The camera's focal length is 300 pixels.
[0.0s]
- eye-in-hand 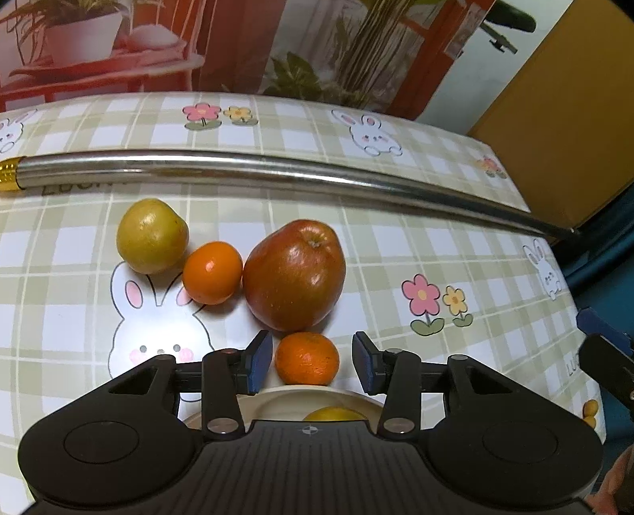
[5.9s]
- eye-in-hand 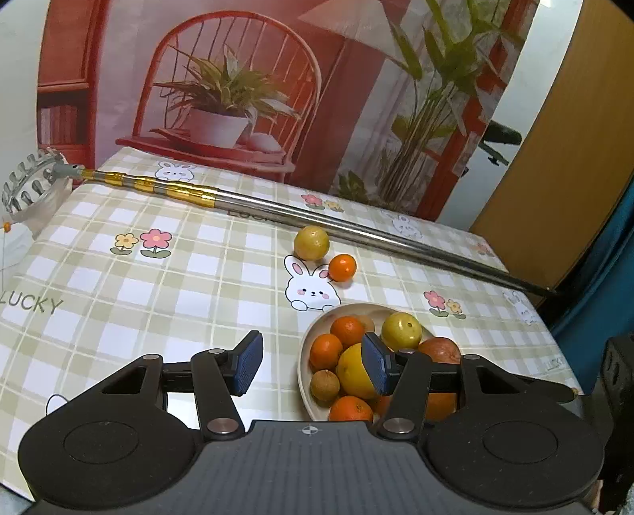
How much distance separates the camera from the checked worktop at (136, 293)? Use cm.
26.6 cm.
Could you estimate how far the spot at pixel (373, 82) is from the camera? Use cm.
The spot at pixel (373, 82) sits about 61.0 cm away.
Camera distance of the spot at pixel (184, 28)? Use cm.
44.2 cm.
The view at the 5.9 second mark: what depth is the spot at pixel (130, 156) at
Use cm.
Its depth is about 46.4 cm.
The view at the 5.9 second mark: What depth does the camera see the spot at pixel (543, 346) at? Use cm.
The camera is 44.6 cm from the spot at pixel (543, 346).
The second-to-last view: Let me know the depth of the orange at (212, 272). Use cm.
Looks like 16.2 cm.
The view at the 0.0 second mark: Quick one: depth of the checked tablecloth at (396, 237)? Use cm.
26.4 cm.
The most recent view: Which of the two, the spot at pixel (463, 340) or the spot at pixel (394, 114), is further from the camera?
The spot at pixel (394, 114), I'd say.
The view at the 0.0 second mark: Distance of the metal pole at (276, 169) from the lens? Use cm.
I'd say 22.3 cm.
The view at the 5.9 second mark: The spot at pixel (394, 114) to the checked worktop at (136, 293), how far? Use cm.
Straight line: 68.6 cm.
